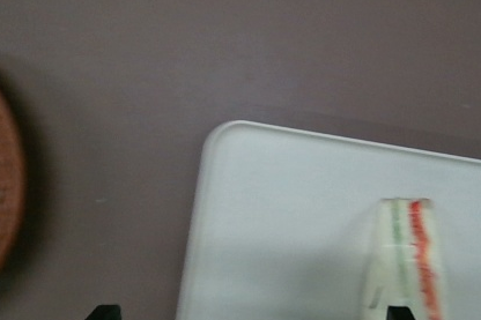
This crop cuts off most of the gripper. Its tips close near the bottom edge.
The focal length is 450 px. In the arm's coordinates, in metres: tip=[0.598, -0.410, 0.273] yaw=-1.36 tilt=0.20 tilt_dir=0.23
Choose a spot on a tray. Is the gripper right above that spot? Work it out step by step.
Tray: at (266, 267)
Going straight down, the gripper lands at: (278, 230)
Error right in the picture ≈ -0.012 m
Error up in the picture ≈ -0.035 m
Picture right, in the arm's axes = (cos(yaw), sin(yaw)) = (cos(-1.36), sin(-1.36)) = (0.209, -0.978)
Picture up, in the arm's axes = (-sin(yaw), cos(yaw)) = (0.978, 0.209)
Move = error right × picture right + error up × picture up = -0.012 × (0.209, -0.978) + (-0.035) × (0.978, 0.209) = (-0.037, 0.004) m
Goal = tip + move = (0.598, -0.410) + (-0.037, 0.004) = (0.561, -0.406) m
Distance to move = √((-0.037)² + 0.004²) = 0.037 m
Lined up (within 0.02 m)? 0.037 ≥ 0.02, so no
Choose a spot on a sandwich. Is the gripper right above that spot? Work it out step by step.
Sandwich: at (409, 276)
Going straight down, the gripper lands at: (278, 230)
Error right in the picture ≈ 0.126 m
Error up in the picture ≈ -0.045 m
Picture right, in the arm's axes = (cos(yaw), sin(yaw)) = (cos(-1.36), sin(-1.36)) = (0.209, -0.978)
Picture up, in the arm's axes = (-sin(yaw), cos(yaw)) = (0.978, 0.209)
Move = error right × picture right + error up × picture up = 0.126 × (0.209, -0.978) + (-0.045) × (0.978, 0.209) = (-0.018, -0.133) m
Goal = tip + move = (0.598, -0.410) + (-0.018, -0.133) = (0.580, -0.543) m
Distance to move = √((-0.018)² + (-0.133)²) = 0.134 m
Lined up (within 0.02 m)? 0.134 ≥ 0.02, so no
